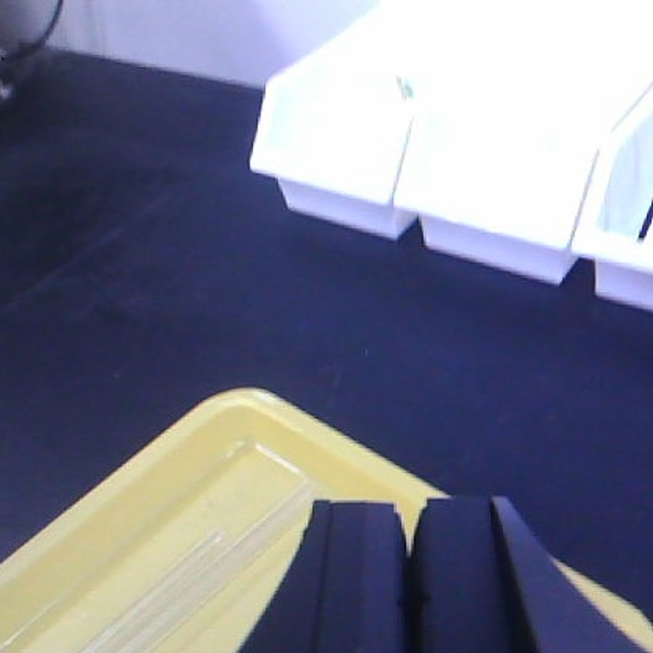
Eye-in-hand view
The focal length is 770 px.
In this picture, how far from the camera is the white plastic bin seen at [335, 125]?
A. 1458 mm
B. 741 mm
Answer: B
